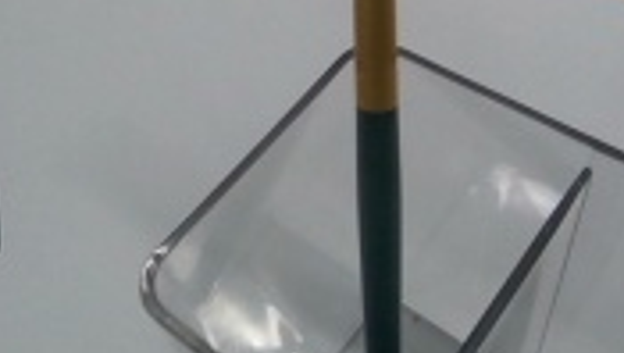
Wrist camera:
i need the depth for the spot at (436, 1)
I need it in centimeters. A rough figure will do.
approximately 28 centimeters

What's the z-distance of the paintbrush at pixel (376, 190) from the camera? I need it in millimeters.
approximately 138 millimeters

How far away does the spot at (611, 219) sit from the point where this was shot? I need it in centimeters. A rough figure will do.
approximately 14 centimeters

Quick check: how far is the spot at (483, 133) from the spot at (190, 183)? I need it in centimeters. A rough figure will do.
approximately 13 centimeters

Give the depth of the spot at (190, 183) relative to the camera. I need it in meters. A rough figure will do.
approximately 0.25 meters

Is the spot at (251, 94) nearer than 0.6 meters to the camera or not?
yes

